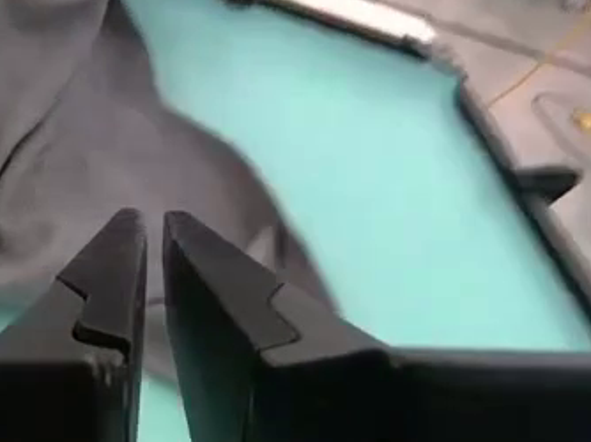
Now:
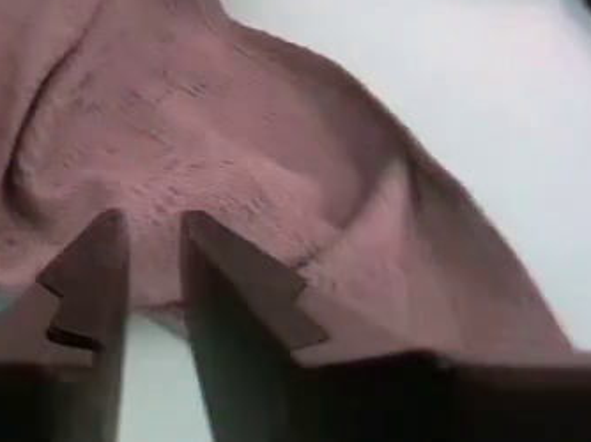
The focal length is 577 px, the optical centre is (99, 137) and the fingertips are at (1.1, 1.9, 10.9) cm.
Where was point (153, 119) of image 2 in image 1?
[93, 179]
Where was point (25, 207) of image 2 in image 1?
out of view
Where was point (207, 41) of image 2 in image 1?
[140, 122]
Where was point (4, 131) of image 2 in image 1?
out of view
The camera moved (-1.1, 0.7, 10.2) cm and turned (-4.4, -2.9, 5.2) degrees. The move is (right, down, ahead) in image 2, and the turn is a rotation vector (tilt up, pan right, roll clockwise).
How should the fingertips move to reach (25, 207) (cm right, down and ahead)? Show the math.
In image 1: out of view, so can't triangulate
Depth by eye ≈ 21.9 cm
Right of the camera = (x - centre x) × depth / focal length = (25 - 99) × 21.9 / 577 = -2.8 cm
Down from the camera = (y - centre y) × depth / focal length = (207 - 137) × 21.9 / 577 = 2.7 cm
Offset = (right, down, depth) - fingertips = (-2.8, 2.7, 21.9) - (1.1, 1.9, 10.9) = (-3.9, 0.8, 11.0) cm
Is that point where the fingertips would close? no
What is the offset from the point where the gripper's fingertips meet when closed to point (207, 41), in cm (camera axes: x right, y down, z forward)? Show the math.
In image 1: (140, 122)
Lens distortion: small
Without the rotation = (140, 122) rotated by (4.4, 2.9, -5.2) degrees = (166, 72)
Shift in x = 166 - 207 = -41 px
Pixels from centre = 166 - 99 = 67 px
Depth = (focal length × move right - pixels from centre × move ahead) / shift = (577 × (-1.1) - 67 × 10.2) / (-41) = (-634.7 - 683.4) / (-41) = -1318.1 / (-41) = 32.1 cm
Right of the camera = (x - centre x) × depth / focal length = (207 - 99) × 32.1 / 577 = 6.0 cm
Down from the camera = (y - centre y) × depth / focal length = (41 - 137) × 32.1 / 577 = -5.3 cm
Offset = (right, down, depth) - fingertips = (6.0, -5.3, 32.1) - (1.1, 1.9, 10.9) = (4.9, -7.2, 21.2) cm
Is that point where the fingertips would close? no
